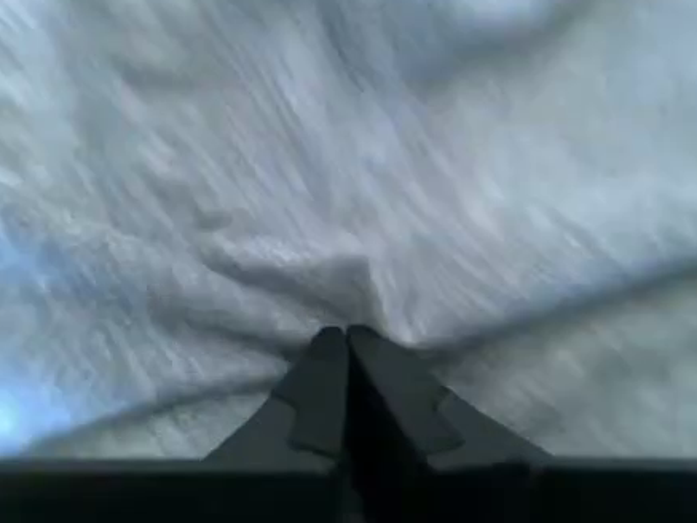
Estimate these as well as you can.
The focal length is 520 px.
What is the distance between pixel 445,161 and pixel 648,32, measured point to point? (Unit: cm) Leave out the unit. 5.9
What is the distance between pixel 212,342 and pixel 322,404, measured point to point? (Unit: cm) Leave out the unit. 5.6
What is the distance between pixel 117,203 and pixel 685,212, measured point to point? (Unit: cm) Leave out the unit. 12.8
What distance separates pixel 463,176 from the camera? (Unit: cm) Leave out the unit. 12.7
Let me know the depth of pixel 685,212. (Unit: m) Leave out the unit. 0.123
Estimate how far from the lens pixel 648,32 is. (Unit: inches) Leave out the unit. 5.2
